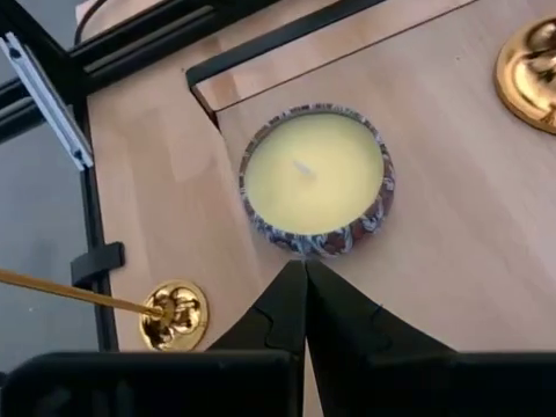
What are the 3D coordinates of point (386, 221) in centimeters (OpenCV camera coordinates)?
(4.7, 0.6, 16.4)

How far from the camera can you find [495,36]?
0.19m

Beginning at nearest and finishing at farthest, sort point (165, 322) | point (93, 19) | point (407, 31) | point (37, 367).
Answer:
point (37, 367)
point (407, 31)
point (165, 322)
point (93, 19)

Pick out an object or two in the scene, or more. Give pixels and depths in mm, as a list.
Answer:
- yellow candle (317,175): 147 mm

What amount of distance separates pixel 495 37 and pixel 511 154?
6.6cm

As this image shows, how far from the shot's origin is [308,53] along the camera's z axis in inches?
8.25

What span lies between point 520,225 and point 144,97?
41.2cm

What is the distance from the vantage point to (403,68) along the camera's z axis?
0.629ft

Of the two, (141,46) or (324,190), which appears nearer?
(324,190)

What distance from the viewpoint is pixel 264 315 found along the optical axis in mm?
70

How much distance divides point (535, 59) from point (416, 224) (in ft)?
0.29

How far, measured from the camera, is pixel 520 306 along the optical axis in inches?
5.52

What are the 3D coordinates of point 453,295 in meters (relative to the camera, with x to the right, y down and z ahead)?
(0.068, 0.034, 0.147)

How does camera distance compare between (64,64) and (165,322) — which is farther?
(64,64)

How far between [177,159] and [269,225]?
0.909ft

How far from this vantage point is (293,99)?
0.20 metres

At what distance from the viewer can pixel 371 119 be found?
0.18 meters

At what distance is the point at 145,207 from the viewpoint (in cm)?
38.0
